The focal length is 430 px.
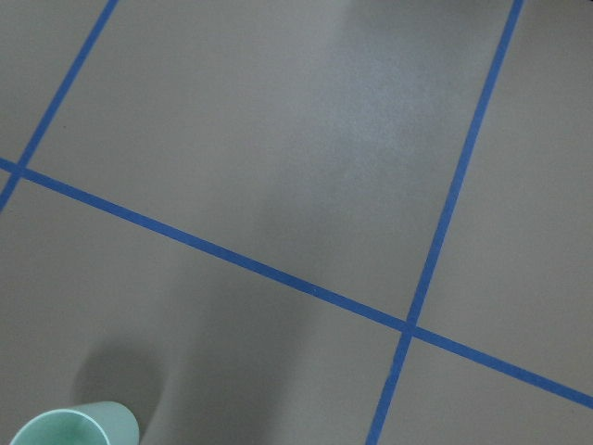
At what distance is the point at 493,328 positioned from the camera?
1.314 feet

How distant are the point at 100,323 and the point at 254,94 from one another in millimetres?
276

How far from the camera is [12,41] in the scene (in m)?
0.470

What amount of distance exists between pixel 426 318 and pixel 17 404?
1.266 ft

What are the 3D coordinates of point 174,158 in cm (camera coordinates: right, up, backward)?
(-12.6, 6.5, -44.0)

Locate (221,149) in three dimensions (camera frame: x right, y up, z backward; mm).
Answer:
(-77, 74, -441)

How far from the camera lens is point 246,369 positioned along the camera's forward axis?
39.4 cm

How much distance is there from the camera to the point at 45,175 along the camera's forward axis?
1.430ft

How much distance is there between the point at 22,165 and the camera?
17.27 inches

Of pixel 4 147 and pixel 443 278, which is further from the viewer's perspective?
pixel 4 147

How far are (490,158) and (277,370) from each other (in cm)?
29.9

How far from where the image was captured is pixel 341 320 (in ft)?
1.322

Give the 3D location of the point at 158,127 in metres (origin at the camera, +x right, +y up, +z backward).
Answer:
(-0.144, 0.098, -0.447)

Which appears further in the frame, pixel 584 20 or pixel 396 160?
pixel 584 20

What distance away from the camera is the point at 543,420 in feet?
1.256

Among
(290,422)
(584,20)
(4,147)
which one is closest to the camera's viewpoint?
(290,422)

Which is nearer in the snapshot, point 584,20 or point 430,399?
point 430,399

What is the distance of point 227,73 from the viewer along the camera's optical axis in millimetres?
460

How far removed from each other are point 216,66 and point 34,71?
19.7 cm

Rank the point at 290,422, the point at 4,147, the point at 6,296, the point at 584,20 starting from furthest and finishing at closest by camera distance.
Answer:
the point at 584,20
the point at 4,147
the point at 6,296
the point at 290,422

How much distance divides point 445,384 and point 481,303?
83mm

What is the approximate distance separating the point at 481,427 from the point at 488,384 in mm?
38

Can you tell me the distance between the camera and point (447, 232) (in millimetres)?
421
